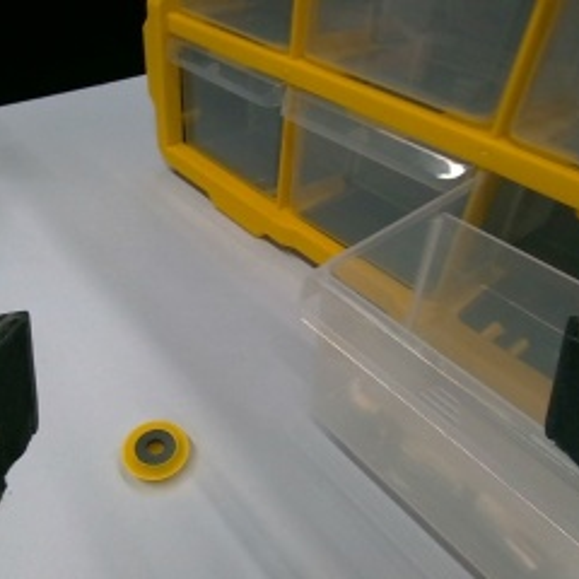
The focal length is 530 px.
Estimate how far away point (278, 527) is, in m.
0.211
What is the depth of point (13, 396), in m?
0.082
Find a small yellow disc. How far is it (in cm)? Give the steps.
Location: (155, 449)
Edge pixels: (133, 473), (179, 427)
Span in pixels = √((179 − 133)² + (473 − 427)²) = 65 px
Actual span ≈ 2.9 cm
Distance from the camera = focal length × actual span / span in pixels = 530 × 2.9 / 65 = 23.6 cm
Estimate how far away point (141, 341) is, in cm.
28.7
